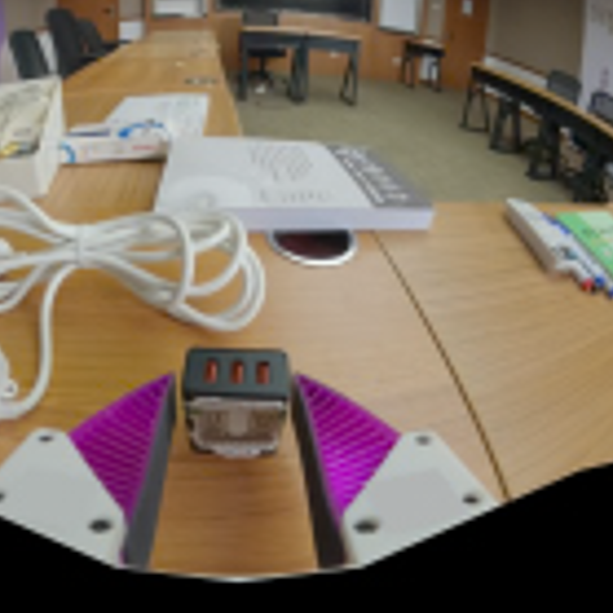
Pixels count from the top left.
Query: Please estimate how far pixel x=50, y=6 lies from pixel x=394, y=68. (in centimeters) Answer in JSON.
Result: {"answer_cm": 523.6}
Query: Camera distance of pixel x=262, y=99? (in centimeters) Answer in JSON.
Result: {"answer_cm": 341.8}
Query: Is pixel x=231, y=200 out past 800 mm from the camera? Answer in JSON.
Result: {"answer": false}
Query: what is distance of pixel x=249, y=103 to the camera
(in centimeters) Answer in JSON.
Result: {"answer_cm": 325.9}
